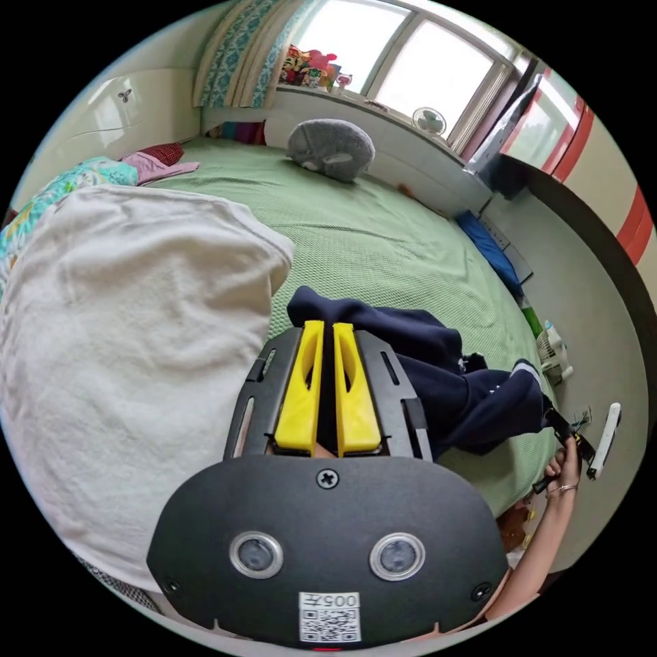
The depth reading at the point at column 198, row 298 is 12.0 centimetres.
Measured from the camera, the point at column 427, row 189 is 96.3 centimetres away.
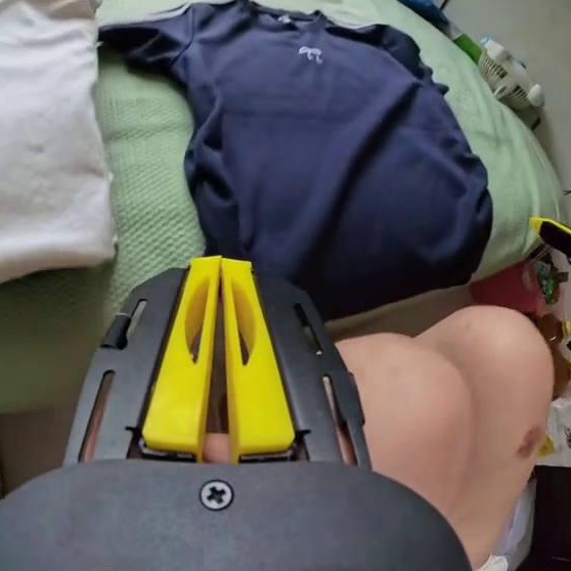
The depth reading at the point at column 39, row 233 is 13.6 centimetres.
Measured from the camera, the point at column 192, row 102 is 27.0 centimetres away.
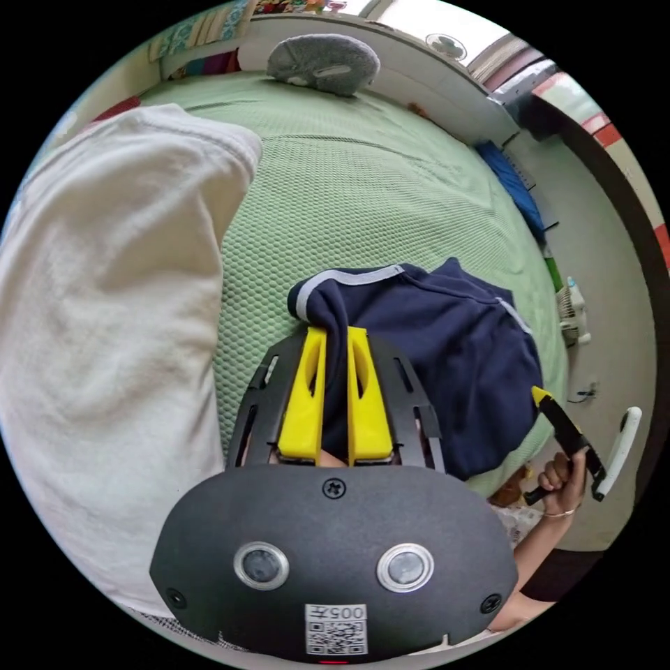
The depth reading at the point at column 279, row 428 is 6.7 centimetres.
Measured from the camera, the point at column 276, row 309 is 16.4 centimetres away.
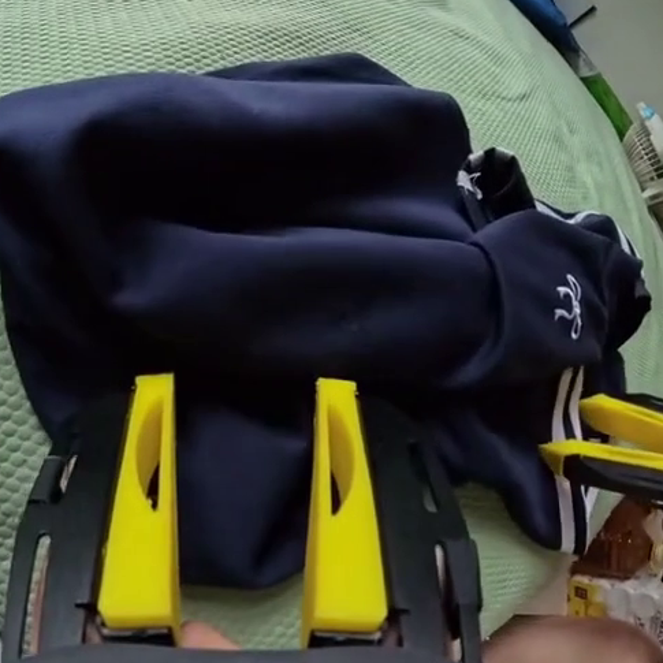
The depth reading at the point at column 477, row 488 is 22.3 centimetres.
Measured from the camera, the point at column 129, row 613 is 4.8 centimetres away.
